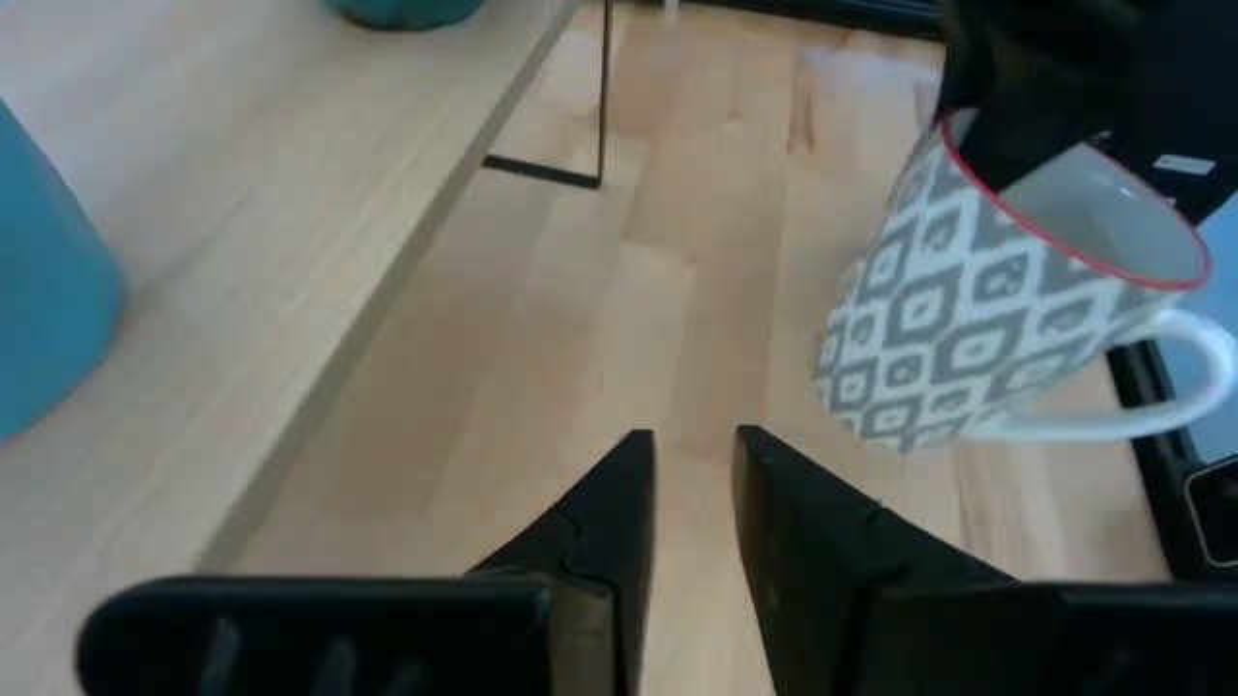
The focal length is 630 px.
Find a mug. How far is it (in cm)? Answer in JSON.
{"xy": [1012, 281], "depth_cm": 17.2}
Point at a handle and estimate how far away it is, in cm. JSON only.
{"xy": [1142, 422], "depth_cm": 19.1}
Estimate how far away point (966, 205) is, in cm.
17.7
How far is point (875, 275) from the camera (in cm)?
21.7
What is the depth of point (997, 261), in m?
0.173
